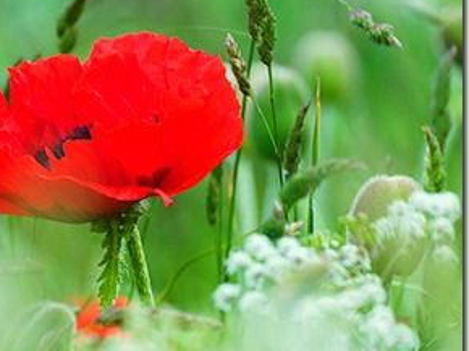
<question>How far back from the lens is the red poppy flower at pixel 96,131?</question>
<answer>~909 mm</answer>
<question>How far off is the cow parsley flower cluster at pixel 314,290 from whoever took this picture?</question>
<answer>~906 mm</answer>
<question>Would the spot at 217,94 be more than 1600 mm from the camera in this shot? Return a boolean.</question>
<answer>False</answer>
